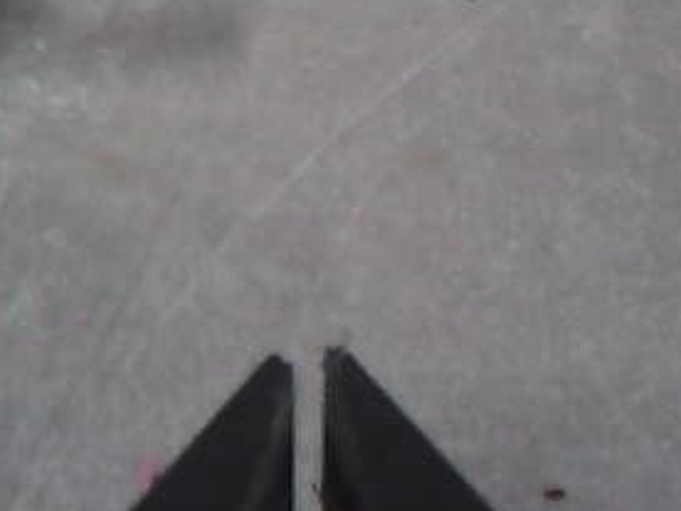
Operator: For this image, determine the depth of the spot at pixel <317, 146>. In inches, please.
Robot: Roughly 14 in
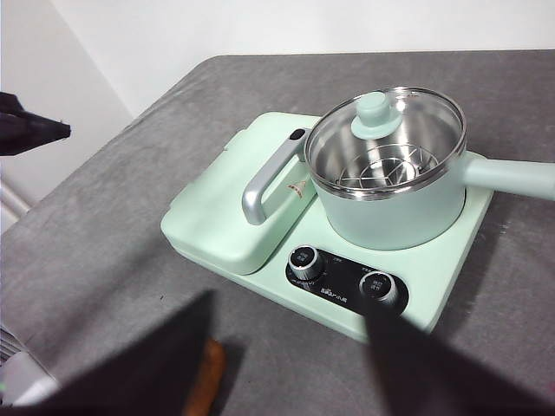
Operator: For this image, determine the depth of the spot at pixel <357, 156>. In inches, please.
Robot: Roughly 16 in
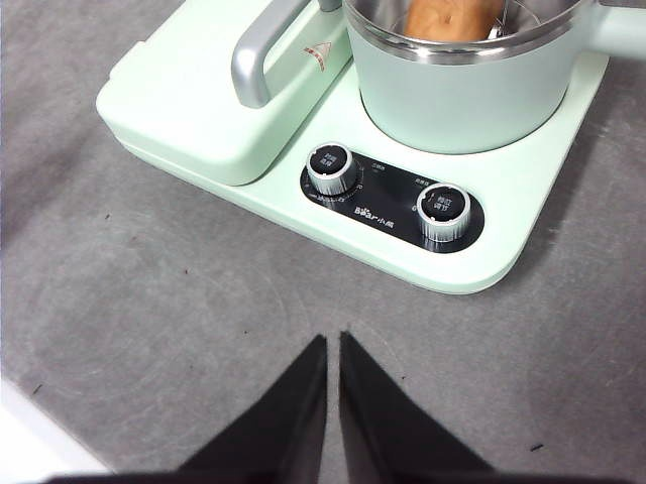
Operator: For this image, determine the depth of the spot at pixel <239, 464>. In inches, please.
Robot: Roughly 3 in
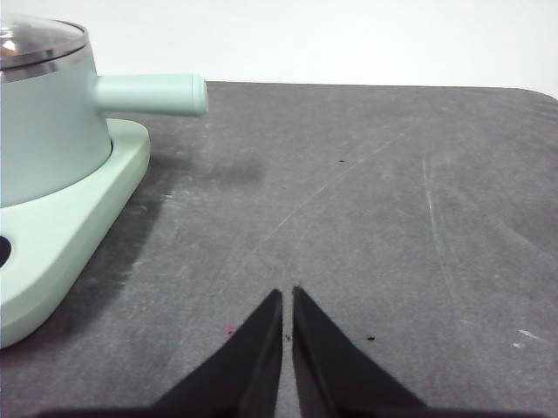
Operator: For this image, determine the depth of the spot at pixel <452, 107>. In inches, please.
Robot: Roughly 24 in
